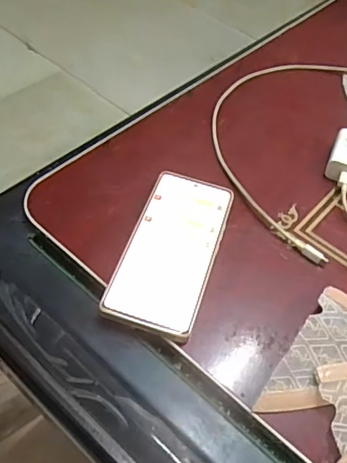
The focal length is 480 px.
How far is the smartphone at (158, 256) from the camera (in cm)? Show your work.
Opposite edges: (197, 179), (141, 327)
Real size parallel to the image plane ~ 14.3 cm
Apparent size = sqrt((197 - 141)**2 + (327 - 179)**2) = 158 px
Distance = focal length * real size / apparent size = 480 * 14.3 / 158 = 43.4 cm
